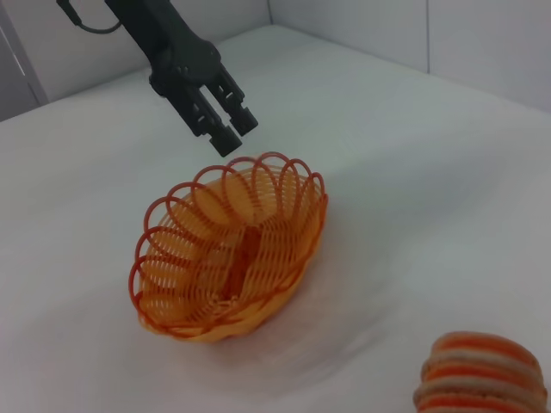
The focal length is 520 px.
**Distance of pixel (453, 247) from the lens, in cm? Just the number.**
37.2

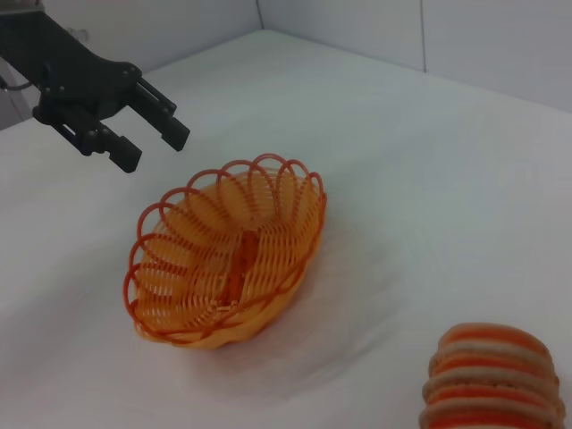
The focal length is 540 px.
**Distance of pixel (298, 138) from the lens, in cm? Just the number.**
55.6

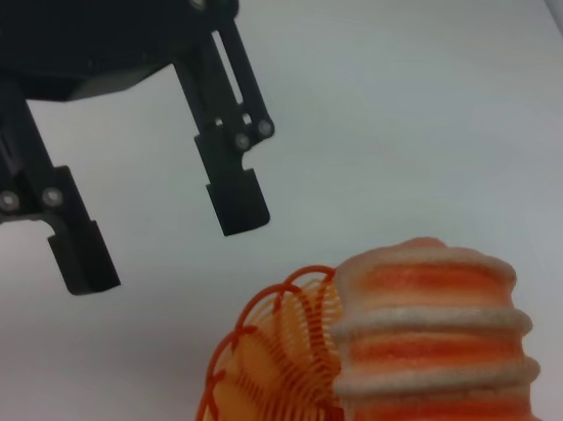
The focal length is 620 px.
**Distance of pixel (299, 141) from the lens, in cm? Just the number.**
39.2

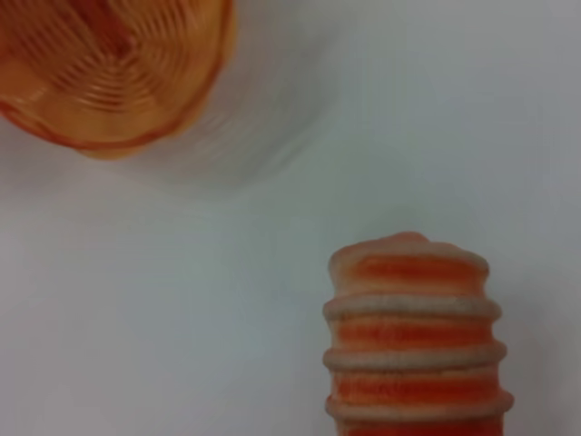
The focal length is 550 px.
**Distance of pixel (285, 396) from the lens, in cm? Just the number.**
23.6

